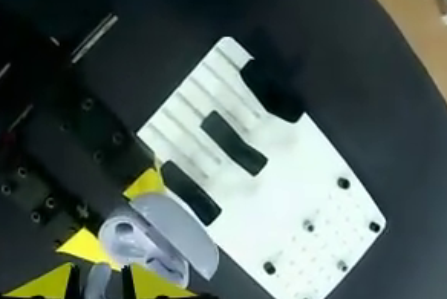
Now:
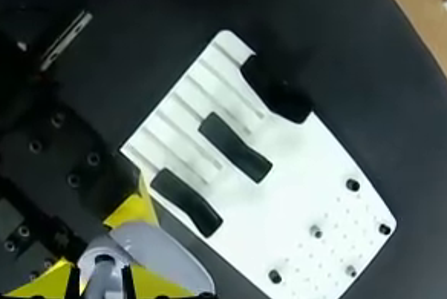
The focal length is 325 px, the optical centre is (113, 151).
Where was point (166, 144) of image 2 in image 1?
[170, 139]
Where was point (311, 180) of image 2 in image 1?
[304, 177]
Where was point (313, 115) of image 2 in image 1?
[306, 117]
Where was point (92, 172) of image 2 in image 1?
[115, 149]
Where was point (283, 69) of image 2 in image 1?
[280, 74]
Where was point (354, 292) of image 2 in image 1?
[345, 287]
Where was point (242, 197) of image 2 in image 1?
[240, 189]
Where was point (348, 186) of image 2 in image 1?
[339, 184]
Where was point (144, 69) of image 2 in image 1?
[152, 70]
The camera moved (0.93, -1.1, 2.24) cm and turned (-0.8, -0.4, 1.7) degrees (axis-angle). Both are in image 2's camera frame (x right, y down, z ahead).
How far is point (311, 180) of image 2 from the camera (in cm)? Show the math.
Match in image 1: (304, 177)
Lens distortion: too large to triangulate
Depth by eye ≈ 26.5 cm
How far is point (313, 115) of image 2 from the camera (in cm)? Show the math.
Match in image 1: (306, 117)
Lens distortion: too large to triangulate
Depth by eye ≈ 25.8 cm
